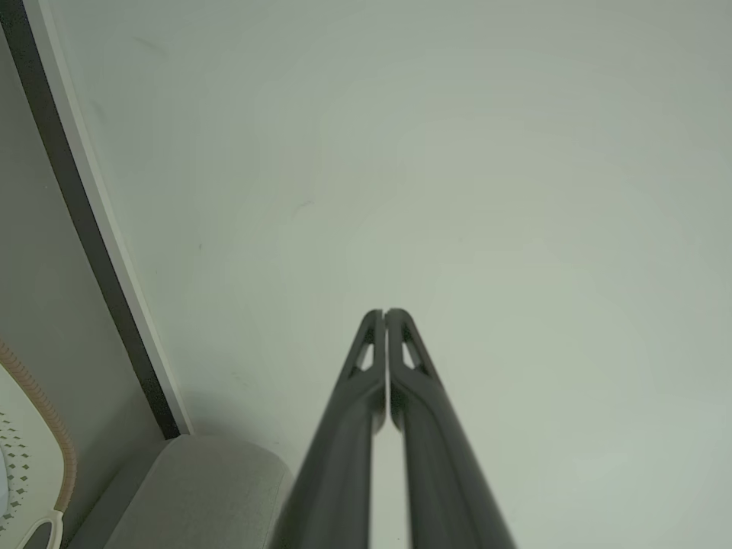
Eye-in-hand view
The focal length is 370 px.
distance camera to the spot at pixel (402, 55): 0.475 metres
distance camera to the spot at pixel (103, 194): 0.584 metres
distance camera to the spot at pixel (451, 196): 0.554 metres
